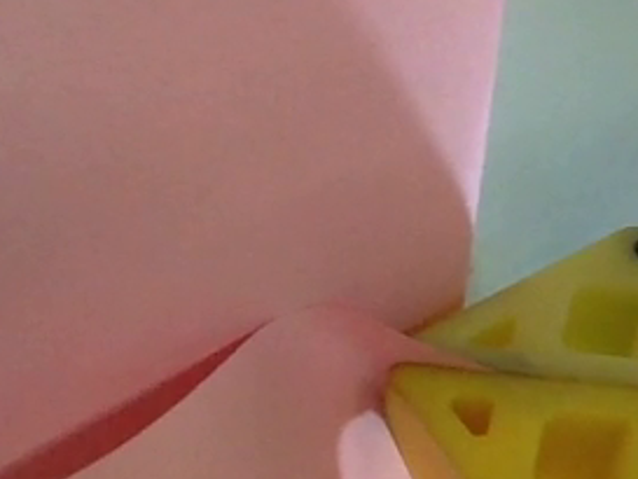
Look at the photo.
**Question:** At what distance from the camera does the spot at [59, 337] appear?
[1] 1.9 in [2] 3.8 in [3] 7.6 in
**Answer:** [2]

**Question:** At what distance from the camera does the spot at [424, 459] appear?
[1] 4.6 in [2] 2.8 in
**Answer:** [1]

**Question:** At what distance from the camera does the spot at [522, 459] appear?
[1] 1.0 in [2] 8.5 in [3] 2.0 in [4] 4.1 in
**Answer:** [4]

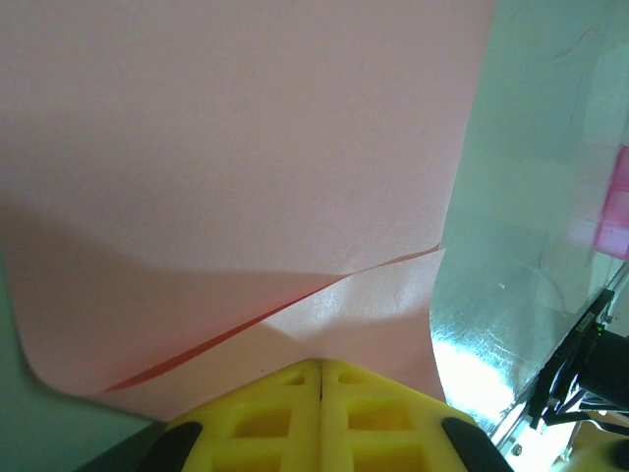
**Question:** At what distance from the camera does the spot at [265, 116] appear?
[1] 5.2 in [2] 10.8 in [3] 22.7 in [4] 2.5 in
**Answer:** [4]

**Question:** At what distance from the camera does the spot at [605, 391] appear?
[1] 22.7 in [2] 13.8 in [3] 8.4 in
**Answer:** [2]

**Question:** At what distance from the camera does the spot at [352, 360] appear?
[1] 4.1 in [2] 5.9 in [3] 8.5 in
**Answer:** [1]

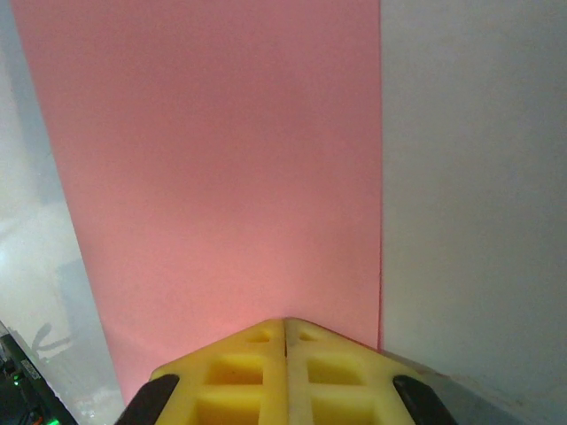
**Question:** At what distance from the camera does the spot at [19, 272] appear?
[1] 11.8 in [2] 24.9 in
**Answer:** [1]

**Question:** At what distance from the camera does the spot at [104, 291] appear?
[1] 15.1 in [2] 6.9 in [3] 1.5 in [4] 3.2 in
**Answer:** [2]

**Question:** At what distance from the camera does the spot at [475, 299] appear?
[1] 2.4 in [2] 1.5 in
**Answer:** [1]

